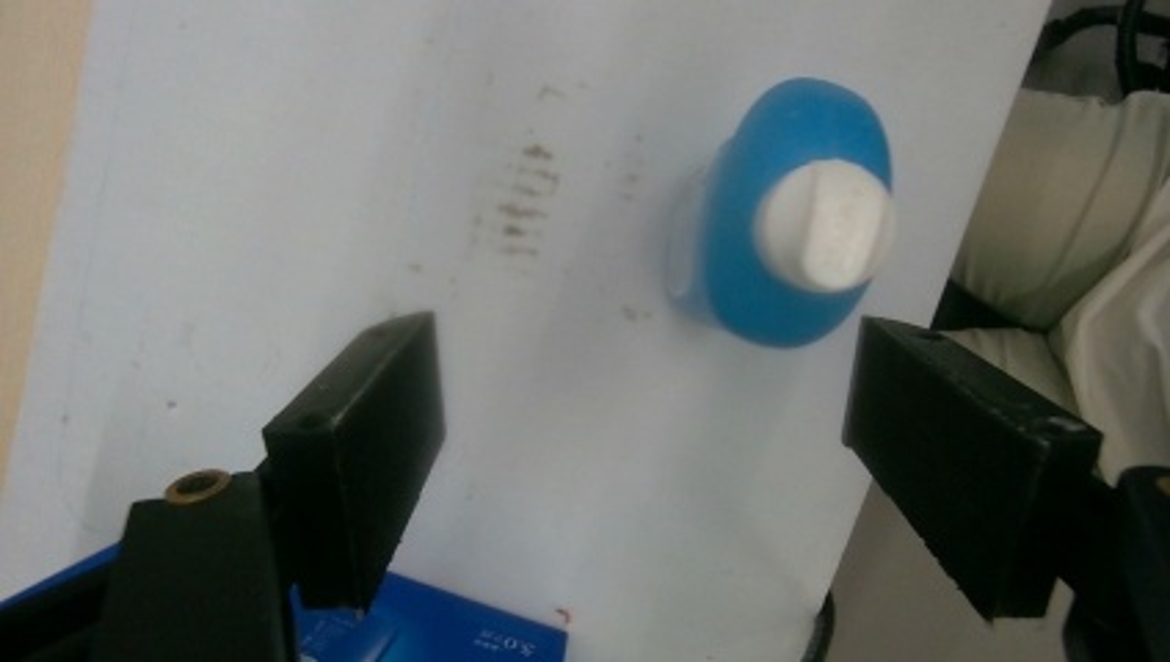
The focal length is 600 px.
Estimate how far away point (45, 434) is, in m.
0.367
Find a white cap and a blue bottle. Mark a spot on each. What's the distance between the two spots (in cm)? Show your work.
White cap: pixel (826, 208), depth ~ 14.2 cm
Blue bottle: pixel (782, 238), depth ~ 14.8 cm
Offset in the image plane ~ 1.1 cm
Depth offset = 14.8 - 14.2 = 0.6 cm
Distance = sqrt(offset in the image plane**2 + depth offset**2) = sqrt(1.1**2 + 0.6**2) = 1.3 cm
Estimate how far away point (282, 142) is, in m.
0.340
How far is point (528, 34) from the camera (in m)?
0.328
